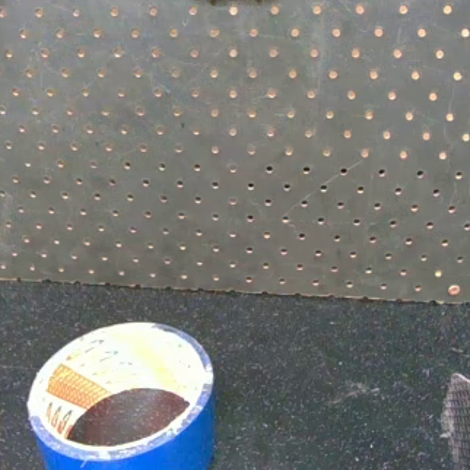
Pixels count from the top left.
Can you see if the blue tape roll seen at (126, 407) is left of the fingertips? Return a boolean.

true

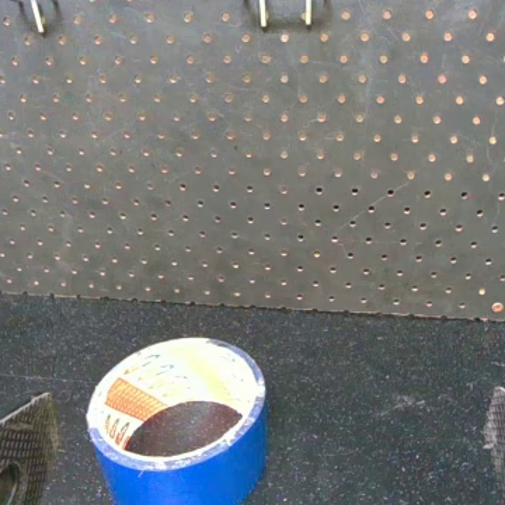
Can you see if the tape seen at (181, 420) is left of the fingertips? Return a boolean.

true

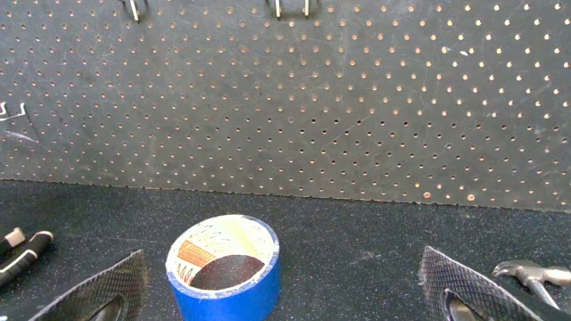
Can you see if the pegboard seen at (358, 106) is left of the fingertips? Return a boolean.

false

